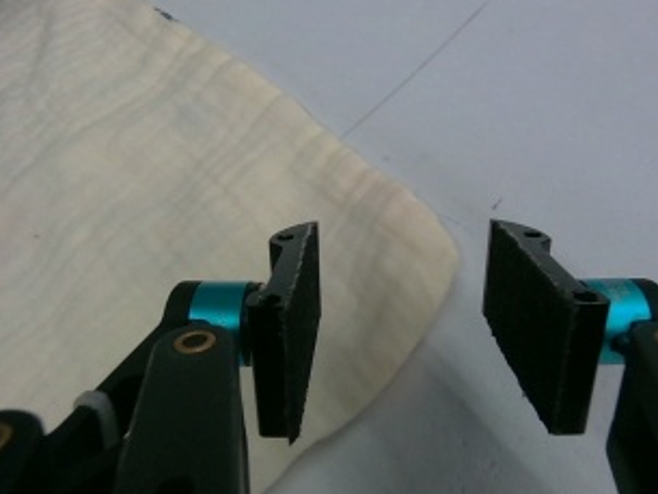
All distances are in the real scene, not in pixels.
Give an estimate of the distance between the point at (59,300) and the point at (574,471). Around 0.153 m
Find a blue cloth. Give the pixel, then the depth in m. No blue cloth in this image
